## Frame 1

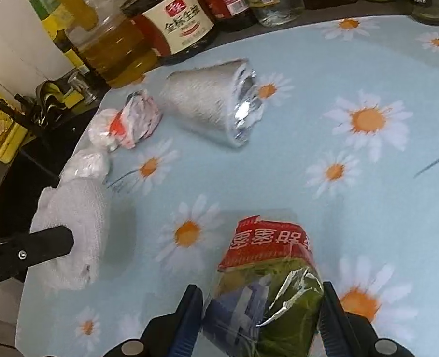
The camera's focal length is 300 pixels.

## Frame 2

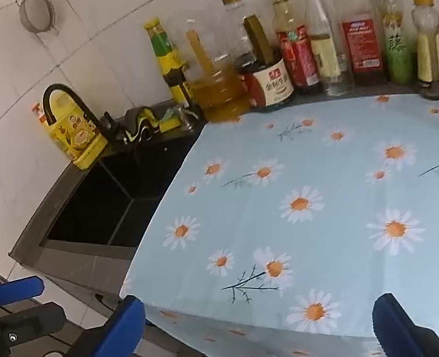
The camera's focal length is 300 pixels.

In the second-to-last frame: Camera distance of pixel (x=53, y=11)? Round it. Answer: 0.39 m
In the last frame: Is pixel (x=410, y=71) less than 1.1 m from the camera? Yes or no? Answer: yes
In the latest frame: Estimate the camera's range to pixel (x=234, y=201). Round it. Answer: 0.44 m
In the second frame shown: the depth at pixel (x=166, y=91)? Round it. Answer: 0.79 m
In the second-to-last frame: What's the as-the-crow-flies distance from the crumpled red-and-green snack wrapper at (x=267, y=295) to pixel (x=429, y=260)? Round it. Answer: 0.10 m
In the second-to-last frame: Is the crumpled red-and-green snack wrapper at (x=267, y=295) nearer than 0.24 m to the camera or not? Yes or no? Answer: yes
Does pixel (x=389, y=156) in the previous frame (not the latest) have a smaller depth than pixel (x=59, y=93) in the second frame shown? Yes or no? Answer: yes
